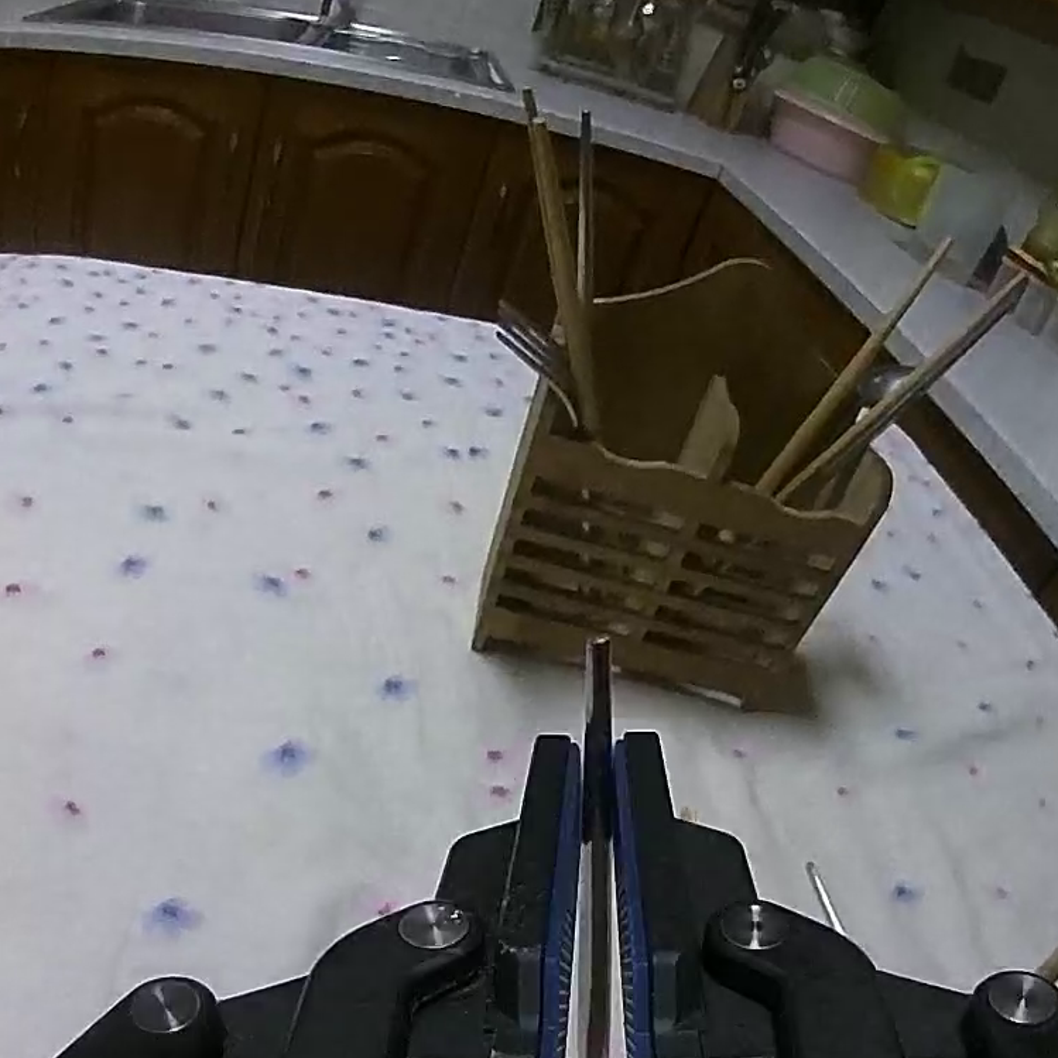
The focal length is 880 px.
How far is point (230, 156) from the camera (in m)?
1.127
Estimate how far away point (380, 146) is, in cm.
117.3
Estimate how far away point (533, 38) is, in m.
1.552
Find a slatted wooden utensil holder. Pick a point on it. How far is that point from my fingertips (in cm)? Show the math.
Where the fingertips would meet: pixel (584, 766), depth ≈ 13.1 cm
Slatted wooden utensil holder: pixel (701, 582), depth ≈ 36.1 cm
Ahead = object depth − fingertip depth = 36.1 − 13.1 = 23.0 cm
Right of the fingertips ≈ 4.8 cm
Down from the fingertips ≈ -1.7 cm
Total distance = √(ahead² + right² + down²) = √(23.0² + 4.8² + (-1.7)²) = 23.6 cm
